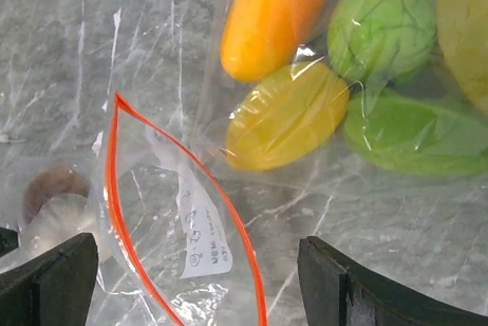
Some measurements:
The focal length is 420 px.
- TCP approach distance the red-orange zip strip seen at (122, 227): 134 millimeters
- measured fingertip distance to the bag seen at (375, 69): 181 millimeters
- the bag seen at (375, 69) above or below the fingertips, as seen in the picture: above
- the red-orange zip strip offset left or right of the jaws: 80 millimeters to the left
